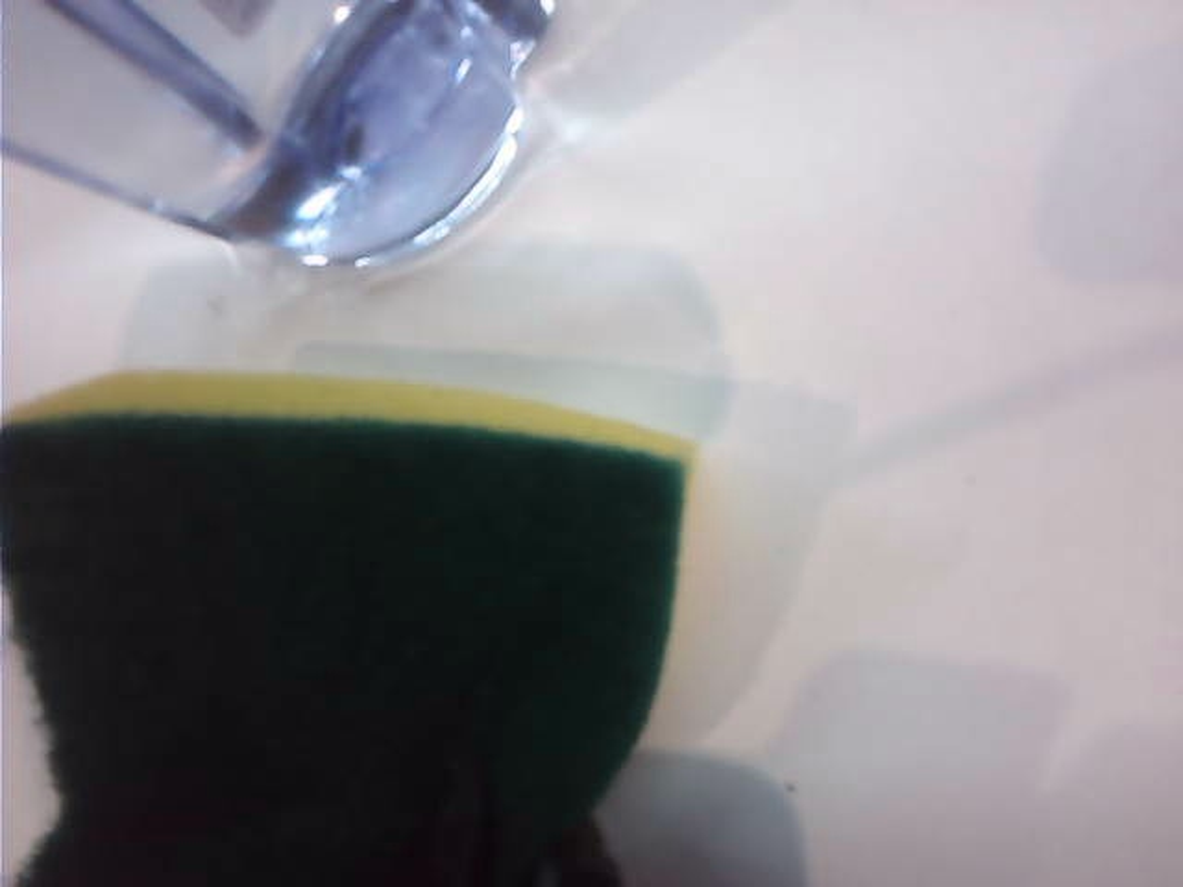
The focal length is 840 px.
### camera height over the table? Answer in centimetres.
9.9

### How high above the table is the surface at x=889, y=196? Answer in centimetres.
0.0

